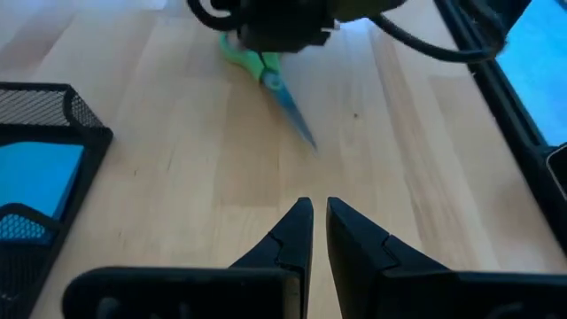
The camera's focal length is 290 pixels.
The additional distance from the camera to point (442,136), beyond point (166,248), is 5.7 centimeters.
The additional distance from the camera to point (45,43), beyond point (8,198), is 10.9 centimeters.
The additional distance from the camera to point (265,128), beyond point (201,189), is 3.2 centimeters.
distance from point (17,176) to point (442,136) is roughly 32.1 centimeters
The distance between the lens and point (17,176) is 19.6 centimeters.
